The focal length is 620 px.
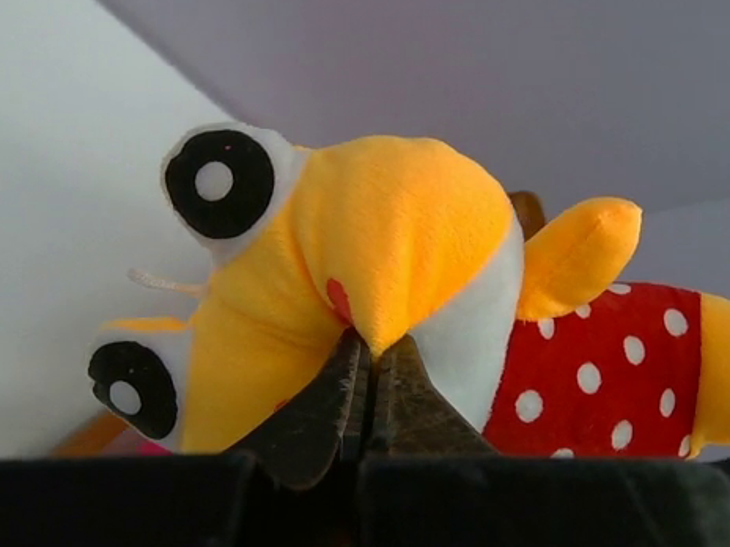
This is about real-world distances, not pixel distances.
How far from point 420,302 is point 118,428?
0.398m

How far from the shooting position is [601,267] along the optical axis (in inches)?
6.05

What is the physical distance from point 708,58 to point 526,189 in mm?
295

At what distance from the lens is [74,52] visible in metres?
0.523

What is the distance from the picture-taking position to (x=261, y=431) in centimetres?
8.8

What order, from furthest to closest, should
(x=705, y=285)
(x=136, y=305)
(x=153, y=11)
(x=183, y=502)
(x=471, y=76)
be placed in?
(x=705, y=285) > (x=471, y=76) > (x=153, y=11) > (x=136, y=305) > (x=183, y=502)

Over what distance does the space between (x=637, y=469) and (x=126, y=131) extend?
587 millimetres

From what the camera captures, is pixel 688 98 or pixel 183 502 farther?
pixel 688 98

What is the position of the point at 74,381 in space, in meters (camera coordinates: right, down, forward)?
(-0.214, 0.080, 0.466)

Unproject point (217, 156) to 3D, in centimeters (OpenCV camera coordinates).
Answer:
(-3.4, -2.7, 14.6)

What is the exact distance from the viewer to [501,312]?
5.71 inches

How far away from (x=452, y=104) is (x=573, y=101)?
141 mm

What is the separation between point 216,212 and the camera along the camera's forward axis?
145 millimetres

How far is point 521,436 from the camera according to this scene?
15.7cm

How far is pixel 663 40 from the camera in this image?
23.96 inches

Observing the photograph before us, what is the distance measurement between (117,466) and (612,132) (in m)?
0.807

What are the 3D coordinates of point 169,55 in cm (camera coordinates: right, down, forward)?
(-19.6, -21.8, 62.8)

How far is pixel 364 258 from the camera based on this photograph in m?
0.131

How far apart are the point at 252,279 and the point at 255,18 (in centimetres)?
52.0

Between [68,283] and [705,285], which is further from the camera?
[705,285]

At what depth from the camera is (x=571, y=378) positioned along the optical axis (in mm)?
164

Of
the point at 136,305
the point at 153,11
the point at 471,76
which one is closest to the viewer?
the point at 136,305

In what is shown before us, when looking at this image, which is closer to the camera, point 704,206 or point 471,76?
point 471,76
